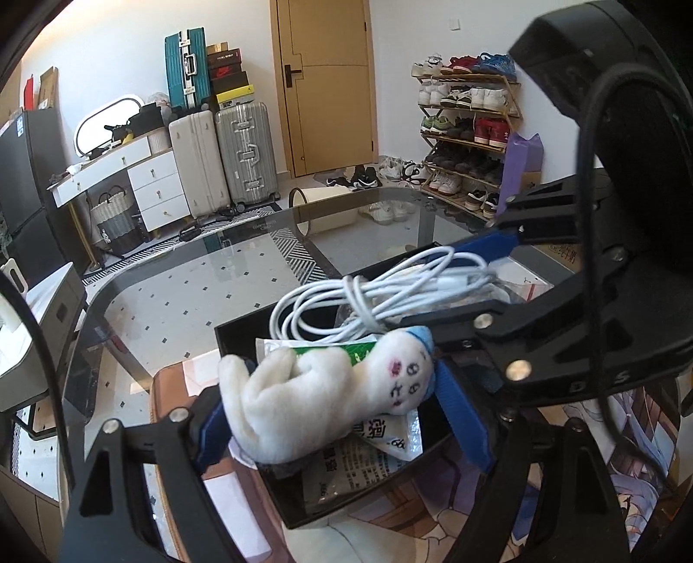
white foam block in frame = No.
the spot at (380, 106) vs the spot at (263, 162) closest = spot at (263, 162)
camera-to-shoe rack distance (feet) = 4.2
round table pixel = No round table visible.
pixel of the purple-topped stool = Not visible.
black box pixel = (241, 338)
